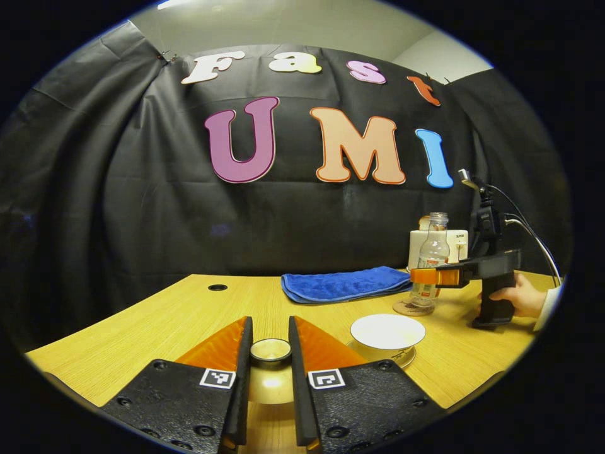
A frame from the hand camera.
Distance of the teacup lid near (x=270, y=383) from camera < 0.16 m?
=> yep
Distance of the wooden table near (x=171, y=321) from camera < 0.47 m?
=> yep
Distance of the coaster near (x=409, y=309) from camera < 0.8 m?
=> yep
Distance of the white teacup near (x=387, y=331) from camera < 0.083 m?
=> nope
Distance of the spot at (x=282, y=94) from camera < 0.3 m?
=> nope
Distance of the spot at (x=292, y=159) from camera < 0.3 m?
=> nope
